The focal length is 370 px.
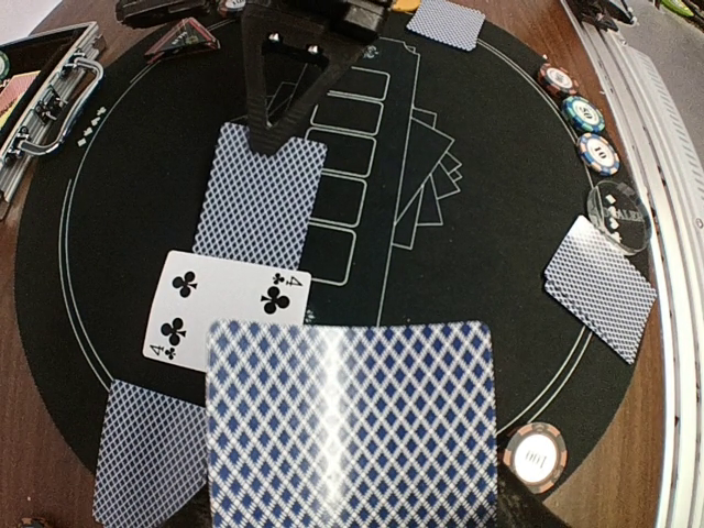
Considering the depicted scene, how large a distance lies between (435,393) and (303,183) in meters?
0.157

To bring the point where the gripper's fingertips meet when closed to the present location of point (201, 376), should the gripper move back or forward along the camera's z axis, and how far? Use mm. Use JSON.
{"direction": "forward", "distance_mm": 81}

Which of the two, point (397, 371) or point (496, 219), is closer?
point (397, 371)

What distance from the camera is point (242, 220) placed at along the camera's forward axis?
198 millimetres

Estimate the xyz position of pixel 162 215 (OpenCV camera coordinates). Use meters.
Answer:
(-0.122, -0.037, 0.203)

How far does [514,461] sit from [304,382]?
15.1 centimetres

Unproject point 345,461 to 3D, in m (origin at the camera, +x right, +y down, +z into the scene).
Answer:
(-0.003, 0.035, 0.063)

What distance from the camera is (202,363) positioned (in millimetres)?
176

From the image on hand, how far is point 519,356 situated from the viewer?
0.626 feet

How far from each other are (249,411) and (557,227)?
226mm

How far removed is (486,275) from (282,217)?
121 mm

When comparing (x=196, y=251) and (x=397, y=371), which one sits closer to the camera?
(x=397, y=371)

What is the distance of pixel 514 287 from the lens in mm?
204

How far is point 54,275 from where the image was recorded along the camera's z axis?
0.601 feet

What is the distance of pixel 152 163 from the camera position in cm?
21.5

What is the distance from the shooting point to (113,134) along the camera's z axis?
0.222m

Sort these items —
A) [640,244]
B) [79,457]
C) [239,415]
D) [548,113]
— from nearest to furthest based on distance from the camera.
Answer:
1. [239,415]
2. [79,457]
3. [640,244]
4. [548,113]

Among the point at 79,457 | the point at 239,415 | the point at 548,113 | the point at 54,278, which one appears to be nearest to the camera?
the point at 239,415

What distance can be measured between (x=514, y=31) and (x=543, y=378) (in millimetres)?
339

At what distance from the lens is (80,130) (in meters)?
0.222

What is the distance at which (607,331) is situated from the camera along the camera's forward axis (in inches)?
7.82

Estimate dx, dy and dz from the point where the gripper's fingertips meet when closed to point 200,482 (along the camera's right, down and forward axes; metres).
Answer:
(-0.081, 0.050, 0.059)

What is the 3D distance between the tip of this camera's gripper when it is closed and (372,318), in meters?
0.104

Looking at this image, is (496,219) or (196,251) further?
(496,219)

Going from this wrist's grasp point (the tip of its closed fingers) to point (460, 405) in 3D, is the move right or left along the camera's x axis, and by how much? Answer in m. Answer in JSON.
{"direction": "right", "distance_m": 0.019}

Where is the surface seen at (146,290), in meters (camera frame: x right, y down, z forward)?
(-0.122, 0.009, 0.186)

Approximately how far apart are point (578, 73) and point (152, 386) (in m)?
0.442
